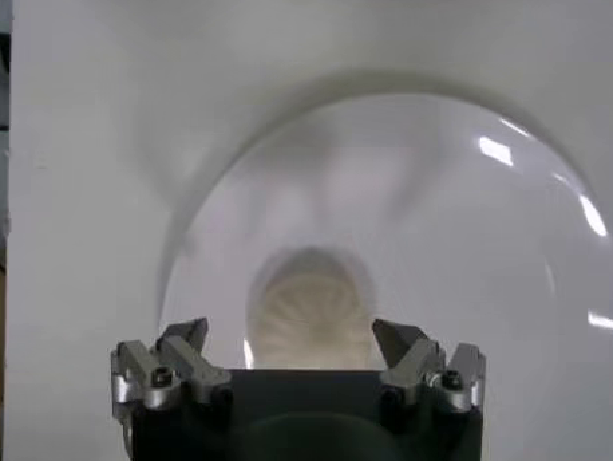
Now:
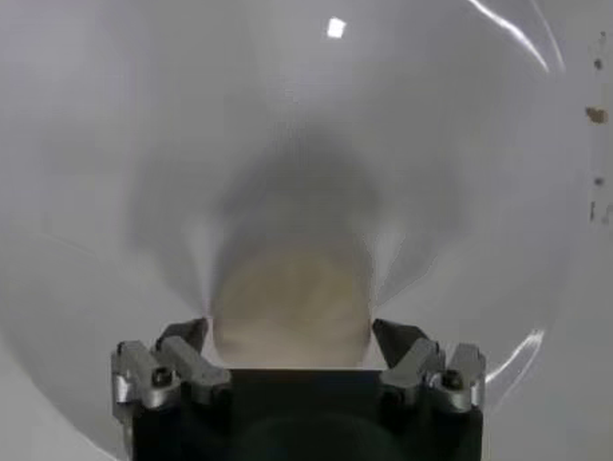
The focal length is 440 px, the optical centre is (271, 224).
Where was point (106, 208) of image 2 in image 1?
[257, 355]
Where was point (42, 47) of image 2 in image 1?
[213, 239]
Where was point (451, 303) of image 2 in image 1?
[525, 417]
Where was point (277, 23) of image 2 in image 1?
[386, 206]
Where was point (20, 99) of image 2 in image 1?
[195, 278]
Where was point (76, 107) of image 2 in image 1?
[235, 280]
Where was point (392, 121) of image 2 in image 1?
[475, 275]
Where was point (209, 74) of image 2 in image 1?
[334, 247]
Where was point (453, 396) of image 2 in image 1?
on the gripper
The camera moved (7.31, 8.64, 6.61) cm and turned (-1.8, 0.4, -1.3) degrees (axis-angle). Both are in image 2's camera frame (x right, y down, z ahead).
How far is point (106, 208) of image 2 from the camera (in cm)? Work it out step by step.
Match in image 1: (257, 355)
Lens distortion: small
Corrected for the turn = (257, 355) rotated by (1.8, -0.4, 1.3) degrees = (251, 340)
Disparity in x = 251 − 106 = 145 px
Pixels from centre = 251 − 271 = -20 px
Depth = (focal length × move right − pixels from centre × move ahead) / disparity = (440 × 7.31 − (-20) × 6.61) / 145 = (3216.4 − (-132.2)) / 145 = 3348.6 / 145 = 23.1 cm
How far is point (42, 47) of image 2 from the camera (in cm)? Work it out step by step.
Match in image 1: (213, 239)
Lens distortion: small
Corrected for the turn = (213, 239) rotated by (1.8, -0.4, 1.3) degrees = (210, 224)
Disparity in y = 224 − 47 = 177 px
Pixels from centre = 224 − 224 = 0 px
Depth = (focal length × move down − pixels from centre × move ahead) / disparity = (440 × 8.64 − 0 × 6.61) / 177 = (3801.6 − 0) / 177 = 3801.6 / 177 = 21.5 cm
